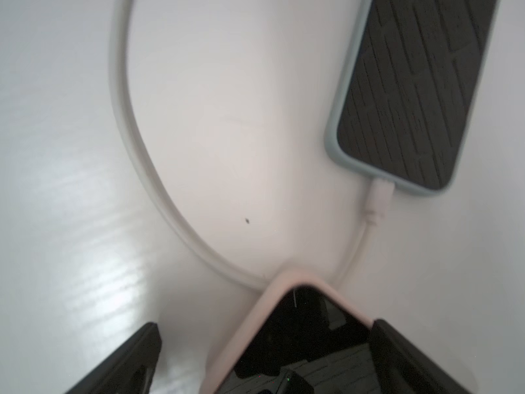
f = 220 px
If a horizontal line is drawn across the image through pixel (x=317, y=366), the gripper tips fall above it.
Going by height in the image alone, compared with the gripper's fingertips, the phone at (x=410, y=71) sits higher.
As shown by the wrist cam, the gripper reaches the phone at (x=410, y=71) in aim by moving up.
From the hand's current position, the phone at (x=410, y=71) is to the right.
